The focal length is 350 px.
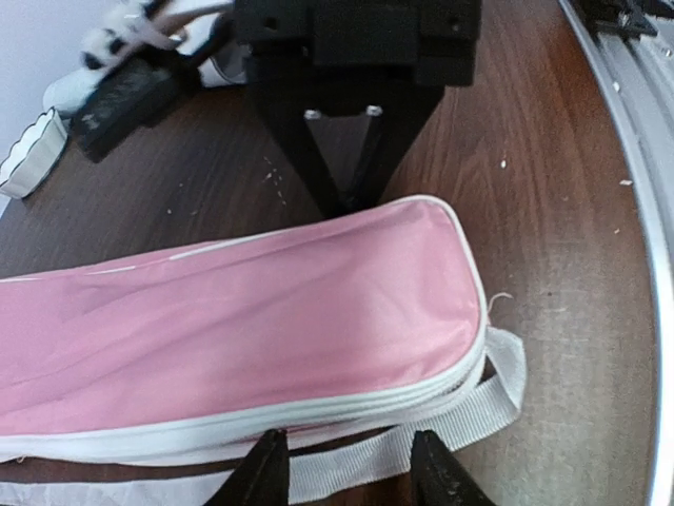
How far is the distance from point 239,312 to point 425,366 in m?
0.082

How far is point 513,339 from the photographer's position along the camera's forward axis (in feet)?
0.425

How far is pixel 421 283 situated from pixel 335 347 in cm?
4.1

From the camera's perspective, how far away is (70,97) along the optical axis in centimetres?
32.3

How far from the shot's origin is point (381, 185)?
5.85 inches

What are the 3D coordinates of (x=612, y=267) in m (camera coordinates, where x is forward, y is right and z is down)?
(0.129, 0.121, 0.002)

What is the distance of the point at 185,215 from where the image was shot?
211mm

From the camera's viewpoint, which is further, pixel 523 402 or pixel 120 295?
pixel 120 295

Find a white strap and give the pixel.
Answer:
[405,438]

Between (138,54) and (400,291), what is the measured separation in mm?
132

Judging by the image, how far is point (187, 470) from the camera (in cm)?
13.6

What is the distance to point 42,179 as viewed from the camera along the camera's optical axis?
32.7 cm

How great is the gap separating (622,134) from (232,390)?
248mm

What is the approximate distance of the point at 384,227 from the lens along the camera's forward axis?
0.489 ft

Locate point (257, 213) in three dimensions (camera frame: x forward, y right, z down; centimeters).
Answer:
(19.4, -5.0, -2.8)

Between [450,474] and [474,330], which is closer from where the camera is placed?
[450,474]

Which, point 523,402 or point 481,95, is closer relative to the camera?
point 523,402

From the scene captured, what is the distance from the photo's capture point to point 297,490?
0.123 m
